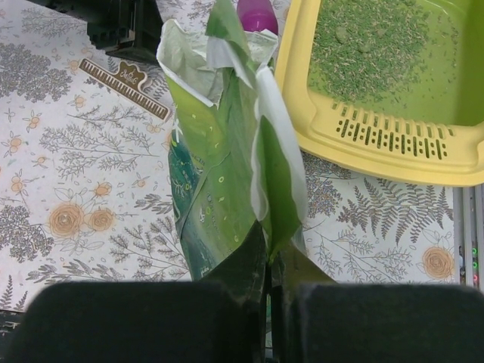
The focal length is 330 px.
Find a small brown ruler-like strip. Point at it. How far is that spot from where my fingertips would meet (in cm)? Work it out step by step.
Where the fingertips would meet: at (269, 225), depth ≈ 14.9 cm
Small brown ruler-like strip: at (127, 79), depth ≈ 45.4 cm
Ahead = object depth - fingertip depth = 45.4 - 14.9 = 30.5 cm
Right of the fingertips ≈ -20.1 cm
Down from the fingertips ≈ -16.6 cm
Straight-line distance = √(ahead² + right² + down²) = √(30.5² + (-20.1)² + (-16.6)²) = 40.1 cm
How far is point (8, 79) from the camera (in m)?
0.44
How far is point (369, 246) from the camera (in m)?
0.41
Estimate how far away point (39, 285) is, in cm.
37.3
